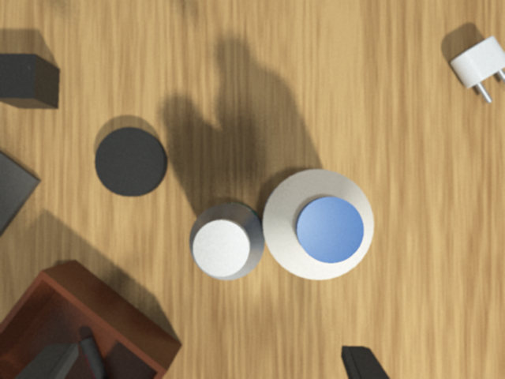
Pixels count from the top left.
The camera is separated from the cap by 0.296 m.
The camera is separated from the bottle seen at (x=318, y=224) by 0.171 m.
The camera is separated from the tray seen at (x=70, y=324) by 0.305 m.
